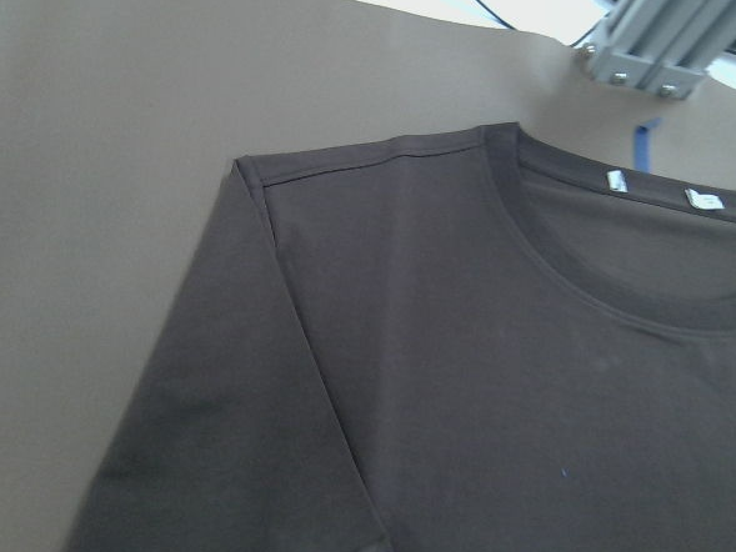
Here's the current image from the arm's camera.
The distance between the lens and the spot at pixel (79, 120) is 11.5 in.
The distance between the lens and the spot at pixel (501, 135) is 13.2 in.
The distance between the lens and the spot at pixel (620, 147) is 13.7 in.
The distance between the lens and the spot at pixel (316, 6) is 14.1 in.
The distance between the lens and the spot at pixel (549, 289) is 11.6 in.
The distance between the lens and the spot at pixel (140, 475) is 8.8 in.
